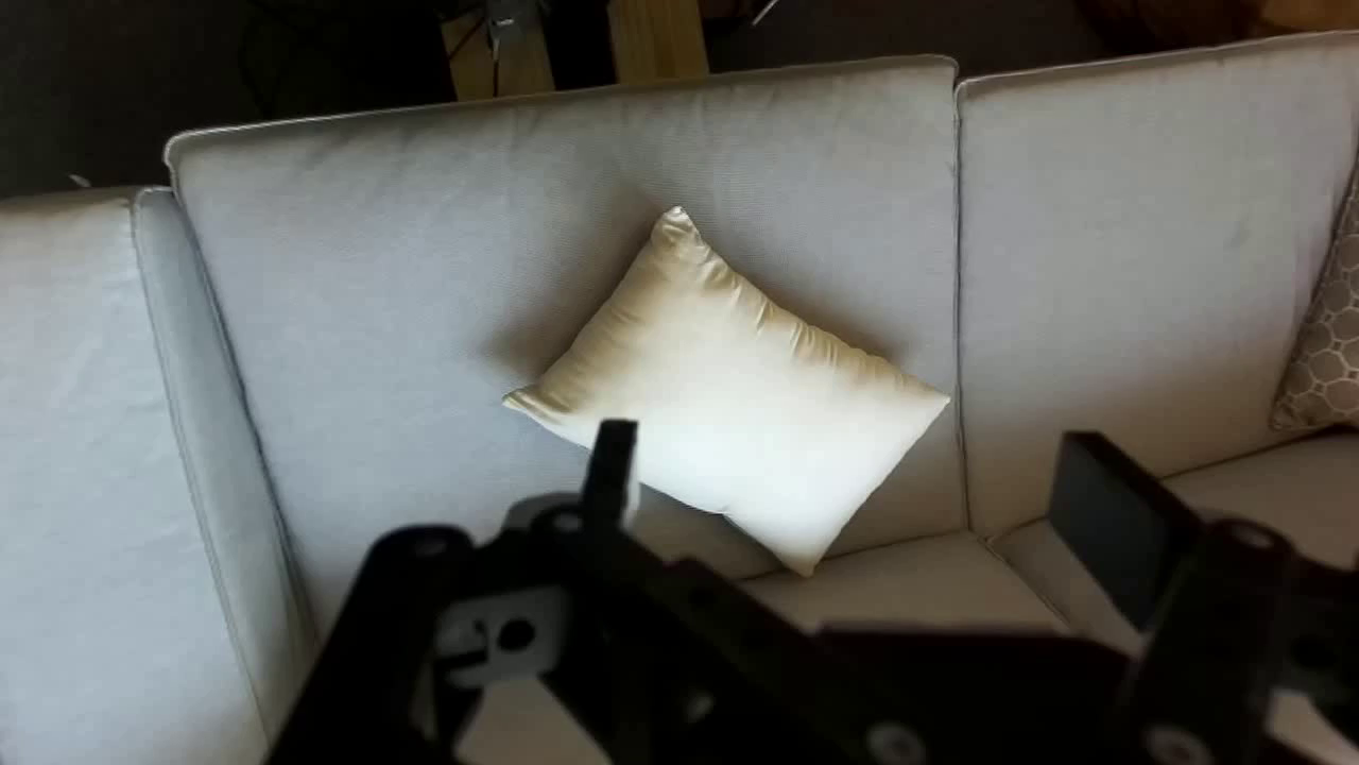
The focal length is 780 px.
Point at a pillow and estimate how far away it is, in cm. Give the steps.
Pixel: (732, 393)
Edges: (598, 310), (867, 499)
Apparent size = sqrt((867 - 598)^2 + (499 - 310)^2) = 329 px
Real size: about 36.8 cm
Distance from the camera = focal length * real size / apparent size = 780 * 36.8 / 329 = 87.2 cm
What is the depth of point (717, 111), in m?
0.883
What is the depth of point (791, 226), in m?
0.927
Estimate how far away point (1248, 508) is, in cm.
108.5
